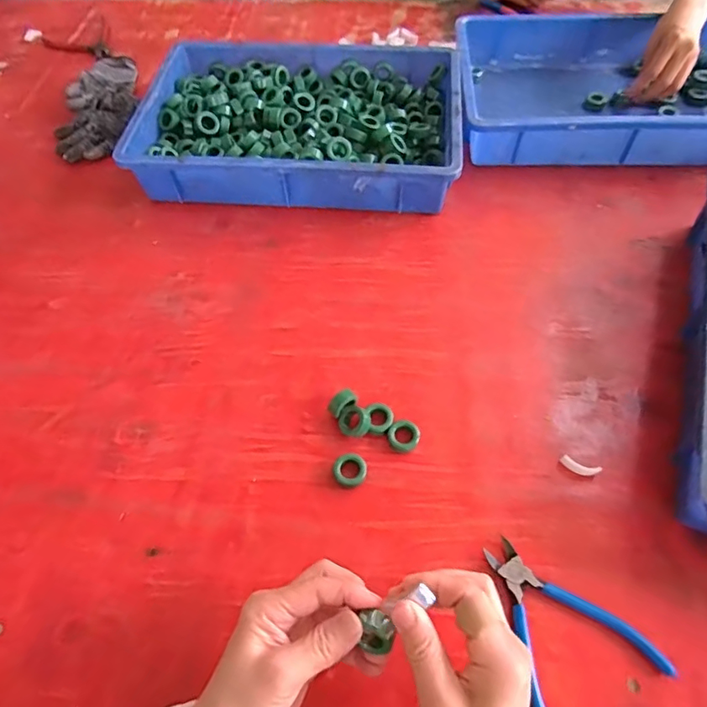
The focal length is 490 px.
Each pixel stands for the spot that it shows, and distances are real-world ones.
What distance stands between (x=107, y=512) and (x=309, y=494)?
0.614 ft

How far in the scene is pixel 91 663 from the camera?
394 mm

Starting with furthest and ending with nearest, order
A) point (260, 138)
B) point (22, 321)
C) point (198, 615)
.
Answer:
point (260, 138) > point (22, 321) > point (198, 615)

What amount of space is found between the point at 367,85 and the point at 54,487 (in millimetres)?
676

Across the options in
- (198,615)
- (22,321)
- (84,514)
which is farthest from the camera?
(22,321)

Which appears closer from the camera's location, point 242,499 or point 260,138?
point 242,499

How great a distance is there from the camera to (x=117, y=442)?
1.616 feet

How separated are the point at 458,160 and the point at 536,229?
0.457 ft

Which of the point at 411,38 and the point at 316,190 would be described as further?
the point at 411,38

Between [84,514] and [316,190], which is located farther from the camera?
[316,190]

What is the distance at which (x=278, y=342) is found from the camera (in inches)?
21.77

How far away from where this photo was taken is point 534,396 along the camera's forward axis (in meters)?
0.507

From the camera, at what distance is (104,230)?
25.77 inches

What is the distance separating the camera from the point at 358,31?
91.4 cm

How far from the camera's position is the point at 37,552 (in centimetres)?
43.9

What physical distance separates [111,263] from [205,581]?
16.08 inches

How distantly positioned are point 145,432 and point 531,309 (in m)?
0.441

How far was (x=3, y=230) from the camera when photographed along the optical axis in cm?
65.2

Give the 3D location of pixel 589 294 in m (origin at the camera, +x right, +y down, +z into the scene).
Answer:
(0.275, -0.069, 0.574)

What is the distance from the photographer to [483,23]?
0.781m

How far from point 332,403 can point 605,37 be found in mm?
770

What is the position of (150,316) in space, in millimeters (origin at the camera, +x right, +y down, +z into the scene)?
(-238, -43, 578)

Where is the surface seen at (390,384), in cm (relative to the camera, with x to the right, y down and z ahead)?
(4.0, 3.3, 52.4)
